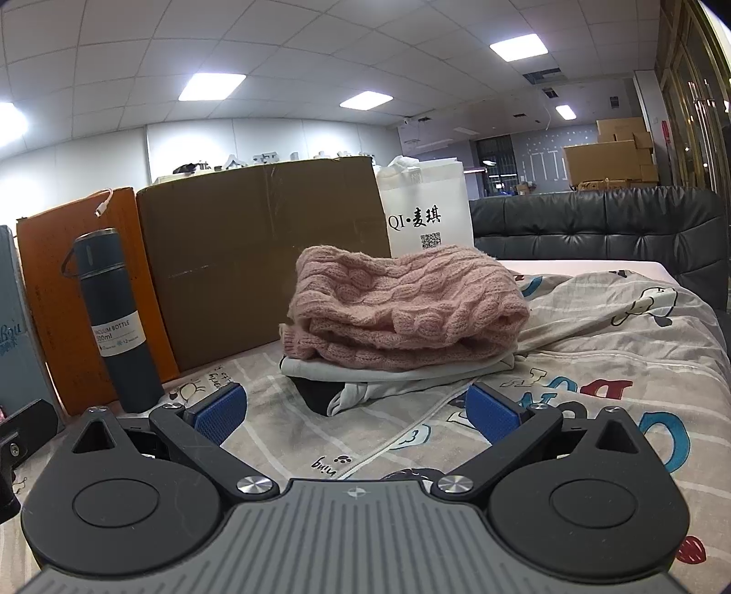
Tell me the distance from the viewpoint to the white garment located at column 392, row 378. Roughly is fine. 28cm
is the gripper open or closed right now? it's open, with nothing held between its fingers.
What is the distance between the camera and pixel column 337, row 290? Roughly is fine. 31cm
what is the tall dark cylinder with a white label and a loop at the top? a vacuum bottle
For my depth test, please say which of the patterned bedsheet located at column 594, row 365 and the white bag located at column 429, row 214 is the farther object. the white bag
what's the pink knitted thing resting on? a pale folded cloth
